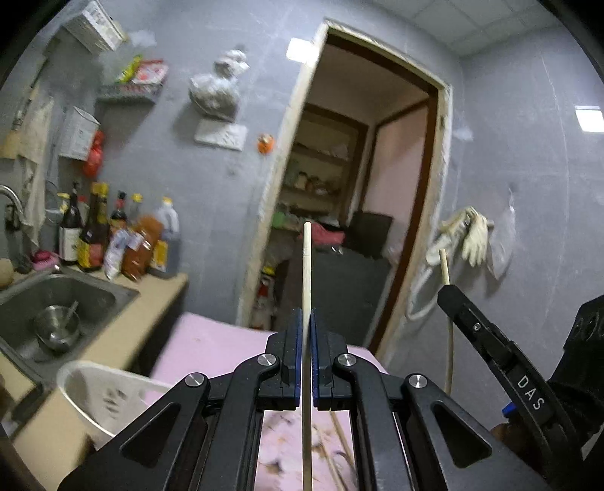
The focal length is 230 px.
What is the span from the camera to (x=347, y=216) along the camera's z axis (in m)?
2.11

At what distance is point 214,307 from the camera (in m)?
0.81

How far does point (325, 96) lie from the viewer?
1.84 m

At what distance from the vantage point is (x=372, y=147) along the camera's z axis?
1.96 metres

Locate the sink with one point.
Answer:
[57,302]

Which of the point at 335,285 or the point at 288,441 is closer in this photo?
the point at 288,441

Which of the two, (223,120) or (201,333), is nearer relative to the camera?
(201,333)

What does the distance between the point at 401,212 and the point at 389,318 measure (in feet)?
2.30

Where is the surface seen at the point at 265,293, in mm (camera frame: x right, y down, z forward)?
(-305, 306, 1817)

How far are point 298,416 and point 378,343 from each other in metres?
0.93

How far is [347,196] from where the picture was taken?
2.11 metres

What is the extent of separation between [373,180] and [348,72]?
99.5cm

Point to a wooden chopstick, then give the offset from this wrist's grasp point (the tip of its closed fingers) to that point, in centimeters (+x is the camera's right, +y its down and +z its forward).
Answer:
(307, 272), offset (0.2, -2.4, 1.1)

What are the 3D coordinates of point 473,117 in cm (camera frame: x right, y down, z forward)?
(88.3, -71.2, 79.8)

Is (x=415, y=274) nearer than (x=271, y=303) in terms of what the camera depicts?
Yes

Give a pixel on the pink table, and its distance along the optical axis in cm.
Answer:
(211,348), 40.8 cm

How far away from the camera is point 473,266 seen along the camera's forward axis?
78.6 centimetres

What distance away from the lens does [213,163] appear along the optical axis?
27.72 inches

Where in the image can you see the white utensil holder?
(102, 393)

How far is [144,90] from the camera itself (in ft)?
1.59

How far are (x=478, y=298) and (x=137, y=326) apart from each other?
1117 millimetres
